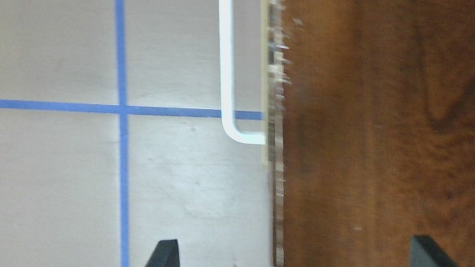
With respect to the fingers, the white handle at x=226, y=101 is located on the left.
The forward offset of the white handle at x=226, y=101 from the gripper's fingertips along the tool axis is 28.6 cm.
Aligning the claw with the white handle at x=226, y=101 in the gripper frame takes 5.7 cm to the left and 3.6 cm up.
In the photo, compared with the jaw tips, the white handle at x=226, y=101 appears higher.
